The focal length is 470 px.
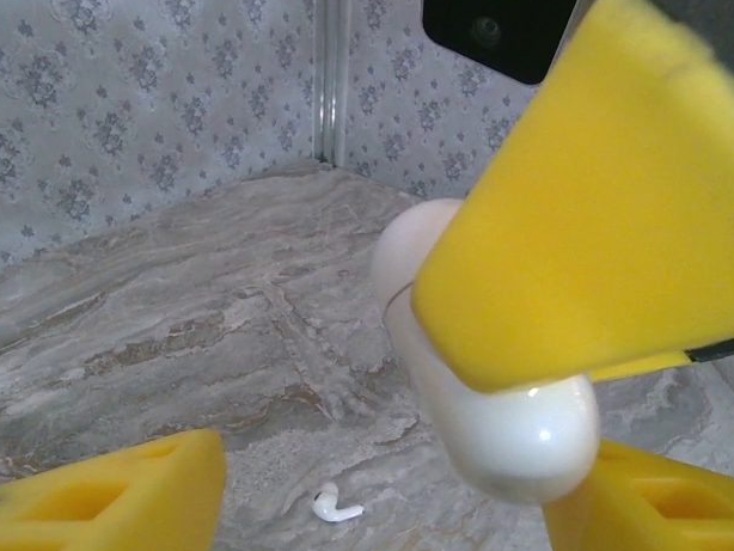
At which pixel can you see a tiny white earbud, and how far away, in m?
[326,509], 0.289 m

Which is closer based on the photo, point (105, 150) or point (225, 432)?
point (225, 432)

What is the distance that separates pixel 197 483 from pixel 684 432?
0.416m

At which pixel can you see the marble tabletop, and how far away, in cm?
[164, 328], 42.5 cm

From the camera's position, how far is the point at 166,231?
567 mm

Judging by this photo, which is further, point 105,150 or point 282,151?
point 282,151

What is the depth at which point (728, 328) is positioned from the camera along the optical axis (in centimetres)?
3.8

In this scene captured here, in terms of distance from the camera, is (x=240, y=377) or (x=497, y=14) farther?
(x=240, y=377)

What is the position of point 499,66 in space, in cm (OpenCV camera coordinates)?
(3.8, -6.0, 13.4)

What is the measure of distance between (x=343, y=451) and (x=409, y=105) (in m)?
0.574

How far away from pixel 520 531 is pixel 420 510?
0.213ft

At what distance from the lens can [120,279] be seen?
1.574ft

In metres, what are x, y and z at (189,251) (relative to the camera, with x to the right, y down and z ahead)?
(-0.201, -0.027, 0.532)

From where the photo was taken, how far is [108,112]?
537 mm

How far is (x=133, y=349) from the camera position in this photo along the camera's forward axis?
40.0 cm

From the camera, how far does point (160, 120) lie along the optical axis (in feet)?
1.940

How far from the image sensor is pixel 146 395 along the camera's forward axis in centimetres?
36.1

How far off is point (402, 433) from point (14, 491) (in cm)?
30.7

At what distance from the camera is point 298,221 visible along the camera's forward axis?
60.9cm
